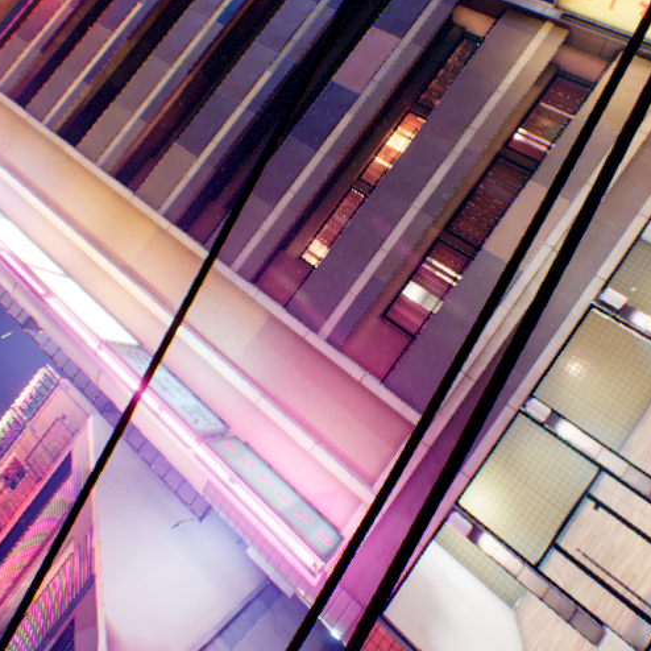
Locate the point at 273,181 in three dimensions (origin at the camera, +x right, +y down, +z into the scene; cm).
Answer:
(-142, -405, 1161)

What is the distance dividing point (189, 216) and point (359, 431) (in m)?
8.49

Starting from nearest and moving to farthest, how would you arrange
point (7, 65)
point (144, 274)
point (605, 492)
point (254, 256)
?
point (254, 256) → point (144, 274) → point (605, 492) → point (7, 65)

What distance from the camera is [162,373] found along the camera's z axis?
10.9 m

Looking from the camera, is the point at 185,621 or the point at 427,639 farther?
the point at 185,621

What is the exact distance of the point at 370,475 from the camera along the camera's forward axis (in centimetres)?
975

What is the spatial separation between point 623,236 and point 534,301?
1009 centimetres

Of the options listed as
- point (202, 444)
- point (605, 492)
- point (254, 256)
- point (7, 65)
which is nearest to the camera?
point (202, 444)

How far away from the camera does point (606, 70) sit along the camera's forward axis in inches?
370

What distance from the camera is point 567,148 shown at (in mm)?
9350

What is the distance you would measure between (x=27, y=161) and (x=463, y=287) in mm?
15104

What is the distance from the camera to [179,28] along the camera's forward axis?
1367cm

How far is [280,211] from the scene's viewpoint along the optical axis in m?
11.4

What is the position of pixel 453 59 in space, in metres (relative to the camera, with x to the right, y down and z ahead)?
(4.05, -8.37, 12.36)

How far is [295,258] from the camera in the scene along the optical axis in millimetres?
12620

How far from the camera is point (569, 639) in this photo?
10633mm

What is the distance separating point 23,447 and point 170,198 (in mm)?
15198

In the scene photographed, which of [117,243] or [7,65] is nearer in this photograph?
[117,243]

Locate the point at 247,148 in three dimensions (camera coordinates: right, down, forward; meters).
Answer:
(-2.50, -5.76, 13.44)

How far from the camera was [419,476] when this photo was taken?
9463 millimetres

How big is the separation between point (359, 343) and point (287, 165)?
5.32 meters

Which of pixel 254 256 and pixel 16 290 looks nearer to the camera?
pixel 254 256

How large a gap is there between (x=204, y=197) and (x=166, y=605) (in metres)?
11.9
